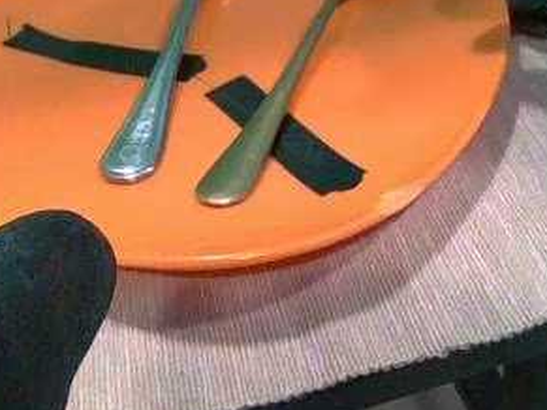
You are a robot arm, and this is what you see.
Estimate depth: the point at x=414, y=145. 232mm
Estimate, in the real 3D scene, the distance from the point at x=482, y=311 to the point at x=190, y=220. 86mm
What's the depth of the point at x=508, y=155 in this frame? 236mm
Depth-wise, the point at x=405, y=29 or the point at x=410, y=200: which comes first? The point at x=410, y=200
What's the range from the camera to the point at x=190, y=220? 223mm
